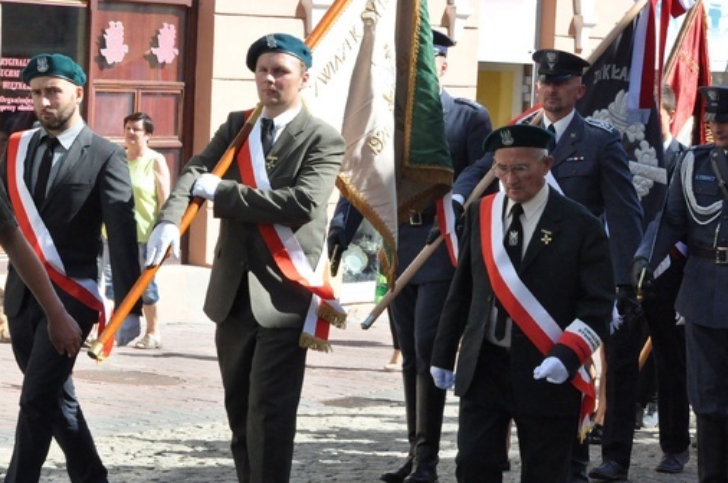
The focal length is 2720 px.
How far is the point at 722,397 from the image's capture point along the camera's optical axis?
12354 millimetres

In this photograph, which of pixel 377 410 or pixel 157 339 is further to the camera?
pixel 157 339

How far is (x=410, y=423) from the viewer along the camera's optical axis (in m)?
13.2

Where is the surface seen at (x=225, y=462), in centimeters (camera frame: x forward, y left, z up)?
(1381, 71, -112)

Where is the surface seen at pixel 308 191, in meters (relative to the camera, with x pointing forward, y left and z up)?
(10.72, 0.22, 0.20)

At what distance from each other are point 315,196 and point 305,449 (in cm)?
401

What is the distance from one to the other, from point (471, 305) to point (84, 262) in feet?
5.76

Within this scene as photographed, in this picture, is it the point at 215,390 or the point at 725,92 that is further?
the point at 215,390

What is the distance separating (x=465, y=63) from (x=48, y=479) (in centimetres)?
1437

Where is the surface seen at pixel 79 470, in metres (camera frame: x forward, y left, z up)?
(11.25, 1.18, -0.95)

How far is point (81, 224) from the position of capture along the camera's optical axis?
1116 centimetres

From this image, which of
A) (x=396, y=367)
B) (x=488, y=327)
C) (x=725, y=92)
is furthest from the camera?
(x=396, y=367)

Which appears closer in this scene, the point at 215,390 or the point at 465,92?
the point at 215,390

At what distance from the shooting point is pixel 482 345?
10183 millimetres

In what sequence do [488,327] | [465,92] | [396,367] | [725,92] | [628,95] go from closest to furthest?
[488,327] < [725,92] < [628,95] < [396,367] < [465,92]

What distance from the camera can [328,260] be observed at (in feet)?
40.1

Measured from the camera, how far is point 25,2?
2140 centimetres

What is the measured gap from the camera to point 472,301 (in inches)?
405

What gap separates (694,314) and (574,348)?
9.23 feet

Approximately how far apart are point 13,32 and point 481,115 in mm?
8511

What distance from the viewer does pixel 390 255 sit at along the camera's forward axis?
41.9 feet

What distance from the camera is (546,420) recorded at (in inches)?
394

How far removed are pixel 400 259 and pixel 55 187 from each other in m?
2.64
